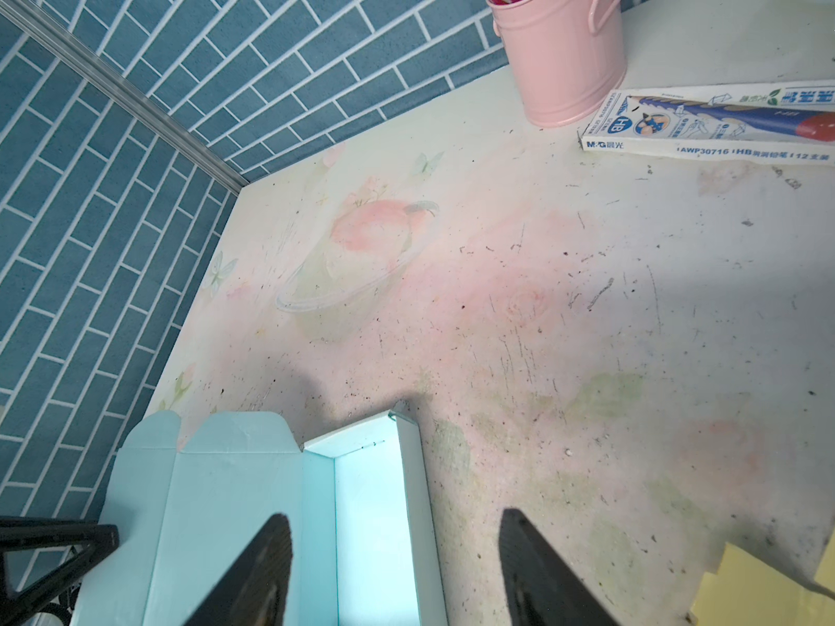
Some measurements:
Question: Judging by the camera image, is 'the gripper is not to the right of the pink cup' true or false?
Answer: True.

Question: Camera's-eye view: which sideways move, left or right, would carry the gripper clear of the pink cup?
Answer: Left.

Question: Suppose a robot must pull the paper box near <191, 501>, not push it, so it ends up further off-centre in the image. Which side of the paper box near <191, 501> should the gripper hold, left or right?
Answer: Left.

